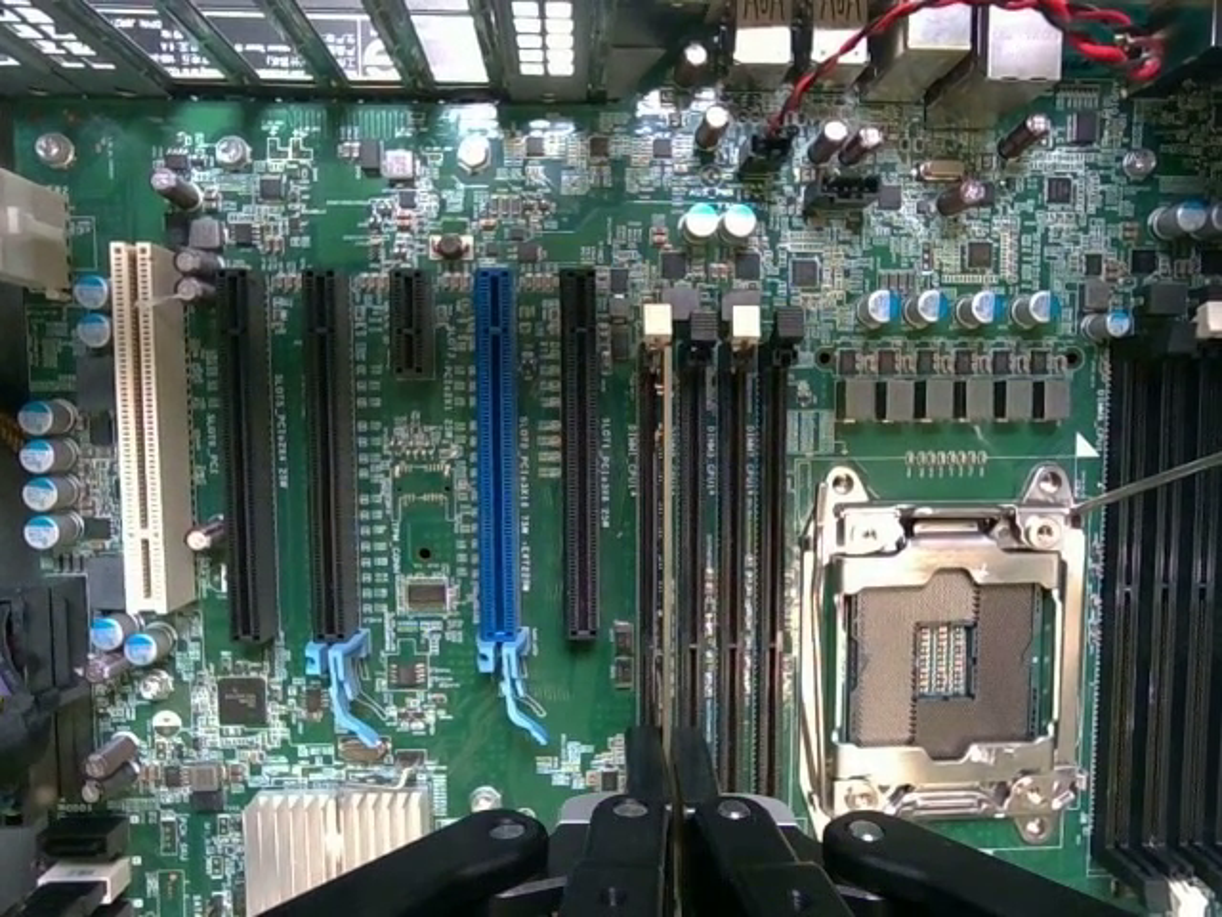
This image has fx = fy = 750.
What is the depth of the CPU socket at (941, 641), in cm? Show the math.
Real size ≈ 8.4 cm
Edge pixels: (941, 505), (941, 818)
Apparent size = 818 - 505 = 313 px
Depth = focal length · real size / apparent size = 750 · 8.4 / 313 = 20.1 cm
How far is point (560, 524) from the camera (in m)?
0.194
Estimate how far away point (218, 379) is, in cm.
18.1
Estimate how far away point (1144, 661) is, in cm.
20.2
